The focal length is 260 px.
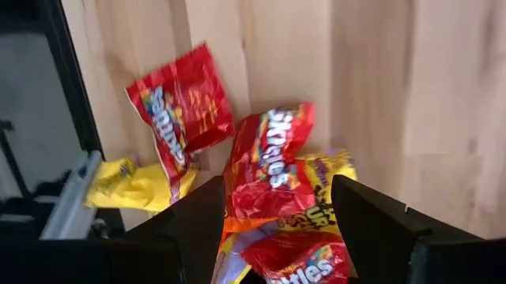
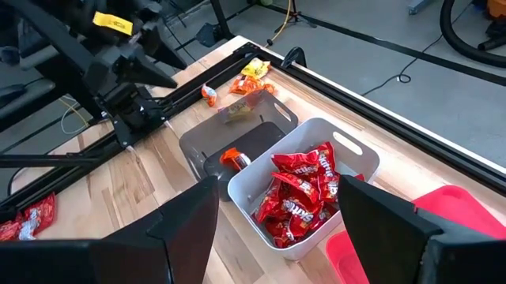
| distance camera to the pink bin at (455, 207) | 32 cm |
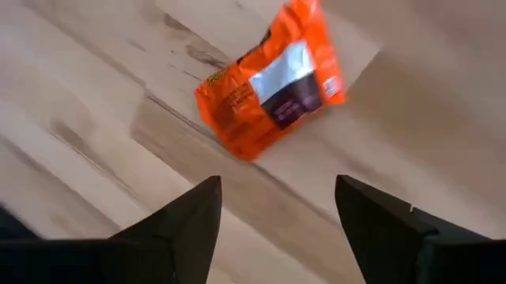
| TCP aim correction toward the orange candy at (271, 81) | left by 0 cm, up by 4 cm |
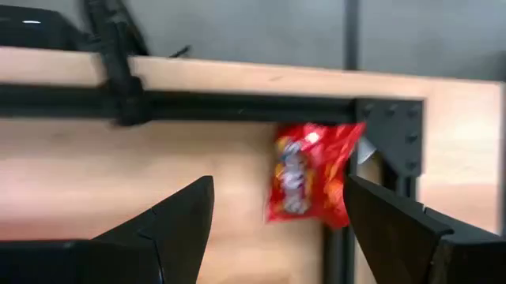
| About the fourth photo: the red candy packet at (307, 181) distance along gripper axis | 6 cm |
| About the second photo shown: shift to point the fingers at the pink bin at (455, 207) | right by 23 cm, down by 13 cm |
